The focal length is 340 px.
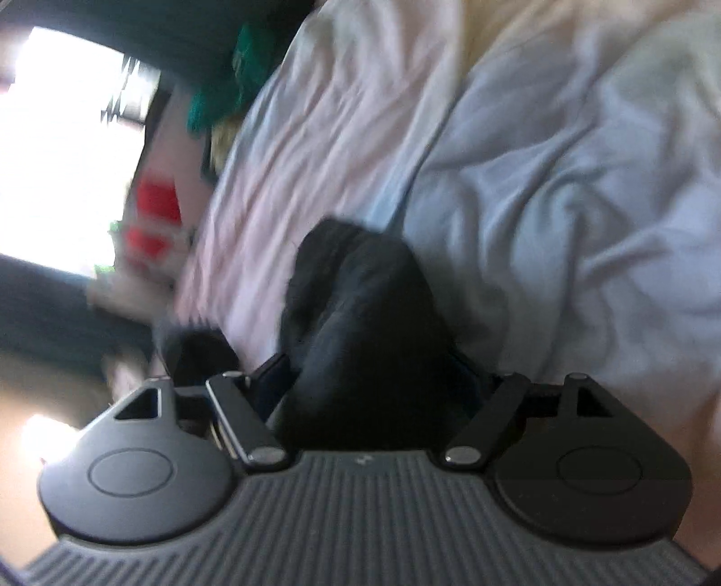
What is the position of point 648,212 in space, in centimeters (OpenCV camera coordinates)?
(12.0, -3.1, 10.5)

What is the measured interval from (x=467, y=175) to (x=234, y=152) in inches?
18.66

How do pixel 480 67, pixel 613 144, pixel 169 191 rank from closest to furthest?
pixel 613 144, pixel 480 67, pixel 169 191

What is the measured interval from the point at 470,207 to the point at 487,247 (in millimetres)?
30

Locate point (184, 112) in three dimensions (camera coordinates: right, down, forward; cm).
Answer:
(-92.7, -86.8, 135.0)

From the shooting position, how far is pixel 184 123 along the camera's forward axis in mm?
1385

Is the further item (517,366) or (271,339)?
(271,339)

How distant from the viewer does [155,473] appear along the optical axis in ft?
0.149

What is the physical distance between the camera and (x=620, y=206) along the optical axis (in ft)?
0.379

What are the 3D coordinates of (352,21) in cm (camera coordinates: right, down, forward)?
(-2.1, -37.2, 36.8)

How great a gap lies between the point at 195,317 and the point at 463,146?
1.685ft

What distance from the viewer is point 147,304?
107.4 centimetres

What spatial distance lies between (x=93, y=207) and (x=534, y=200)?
2128 mm

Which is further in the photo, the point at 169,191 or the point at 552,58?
the point at 169,191

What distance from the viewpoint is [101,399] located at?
1.461 meters

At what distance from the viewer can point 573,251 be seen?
0.421ft

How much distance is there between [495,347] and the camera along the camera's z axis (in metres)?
0.146

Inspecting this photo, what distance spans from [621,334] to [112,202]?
6.978 ft

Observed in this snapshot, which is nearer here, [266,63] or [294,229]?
[294,229]

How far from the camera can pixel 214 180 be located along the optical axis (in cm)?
135.2

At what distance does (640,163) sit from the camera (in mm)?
109

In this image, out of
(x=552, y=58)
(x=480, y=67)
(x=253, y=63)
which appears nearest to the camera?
(x=552, y=58)

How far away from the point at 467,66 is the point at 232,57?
1515 mm
